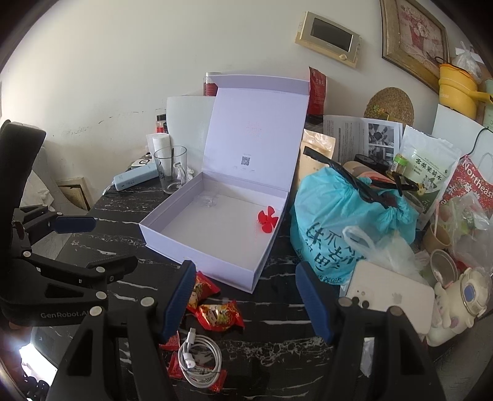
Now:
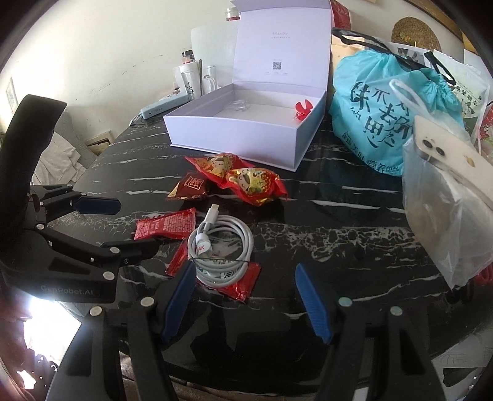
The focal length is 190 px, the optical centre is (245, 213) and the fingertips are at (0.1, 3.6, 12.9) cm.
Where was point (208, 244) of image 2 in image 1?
[193, 363]
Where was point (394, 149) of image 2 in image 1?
[339, 269]
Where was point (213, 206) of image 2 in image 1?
[191, 329]
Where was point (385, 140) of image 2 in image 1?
[331, 266]
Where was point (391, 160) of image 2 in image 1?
[336, 274]
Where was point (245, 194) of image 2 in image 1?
[214, 326]
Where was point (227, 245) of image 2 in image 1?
[204, 356]
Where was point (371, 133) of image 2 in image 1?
[319, 263]
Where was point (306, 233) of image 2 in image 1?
[257, 348]
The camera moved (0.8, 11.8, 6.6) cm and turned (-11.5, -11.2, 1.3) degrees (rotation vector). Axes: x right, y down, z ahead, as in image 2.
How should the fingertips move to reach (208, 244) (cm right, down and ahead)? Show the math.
Same point in image 1: (193, 363)
Lens distortion: too large to triangulate
Depth ≈ 14.4 cm
Right of the camera = (x - centre x) * depth / focal length = (208 - 245) * 14.4 / 190 = -2.8 cm
Down from the camera = (y - centre y) * depth / focal length = (244 - 213) * 14.4 / 190 = 2.3 cm
From the fingertips = (right, down, depth) - fingertips = (-2.8, 2.3, 14.4) - (0.1, 3.6, 12.9) = (-2.9, -1.3, 1.5) cm
Between the fingers? no
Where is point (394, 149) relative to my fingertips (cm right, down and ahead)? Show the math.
Same point in image 1: (339, 269)
Lens distortion: too large to triangulate
Depth ≈ 17.9 cm
Right of the camera ≈ 19.4 cm
Down from the camera ≈ -8.4 cm
From the fingertips = (right, down, depth) - fingertips = (19.4, -8.4, 17.9) - (0.1, 3.6, 12.9) = (19.3, -12.0, 5.0) cm
Between the fingers? no
